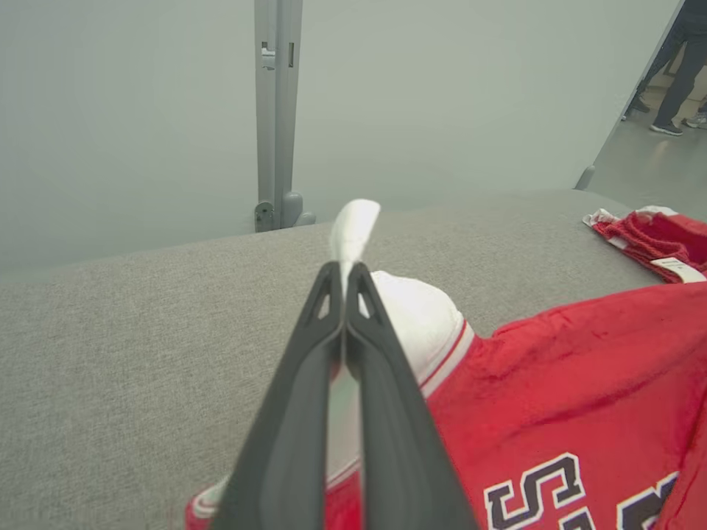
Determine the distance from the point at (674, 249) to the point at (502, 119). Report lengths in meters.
0.56
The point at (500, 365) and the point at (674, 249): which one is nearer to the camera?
point at (500, 365)
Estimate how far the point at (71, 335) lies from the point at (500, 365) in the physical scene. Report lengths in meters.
0.30
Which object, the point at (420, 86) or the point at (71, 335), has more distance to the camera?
point at (420, 86)
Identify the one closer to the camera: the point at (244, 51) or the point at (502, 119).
point at (244, 51)
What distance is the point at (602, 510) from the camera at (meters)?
0.20
